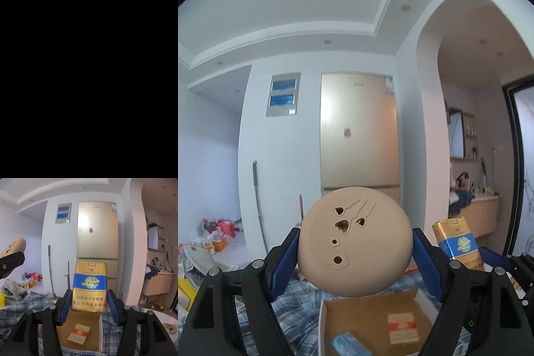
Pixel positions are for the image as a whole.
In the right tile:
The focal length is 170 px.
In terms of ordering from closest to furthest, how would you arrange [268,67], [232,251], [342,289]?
1. [342,289]
2. [268,67]
3. [232,251]

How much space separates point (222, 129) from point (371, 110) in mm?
3018

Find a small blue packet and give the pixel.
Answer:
(348, 344)

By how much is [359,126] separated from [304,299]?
3.243 feet

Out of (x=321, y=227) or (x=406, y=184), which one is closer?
(x=321, y=227)

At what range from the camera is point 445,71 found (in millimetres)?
1551

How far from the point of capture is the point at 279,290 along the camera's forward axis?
0.065 m

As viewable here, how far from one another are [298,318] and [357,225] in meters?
0.344

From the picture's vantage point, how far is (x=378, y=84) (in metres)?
1.069

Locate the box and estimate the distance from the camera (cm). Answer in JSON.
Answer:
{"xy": [329, 318], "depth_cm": 28.1}

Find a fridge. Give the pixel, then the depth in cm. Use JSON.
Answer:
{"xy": [359, 134], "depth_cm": 106.5}

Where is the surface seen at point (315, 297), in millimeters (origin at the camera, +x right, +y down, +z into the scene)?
(-108, 315, 354)

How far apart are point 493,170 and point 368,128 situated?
5.601ft

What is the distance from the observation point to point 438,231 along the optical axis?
18.0 cm

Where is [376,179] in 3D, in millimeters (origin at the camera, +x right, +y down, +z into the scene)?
(132, 6, 1087)

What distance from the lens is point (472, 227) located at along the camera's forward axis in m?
1.287

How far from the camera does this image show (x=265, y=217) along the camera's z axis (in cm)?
148.1

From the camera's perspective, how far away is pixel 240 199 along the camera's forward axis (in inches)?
56.72

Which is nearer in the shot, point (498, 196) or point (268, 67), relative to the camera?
point (498, 196)

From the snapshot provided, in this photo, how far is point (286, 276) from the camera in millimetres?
76
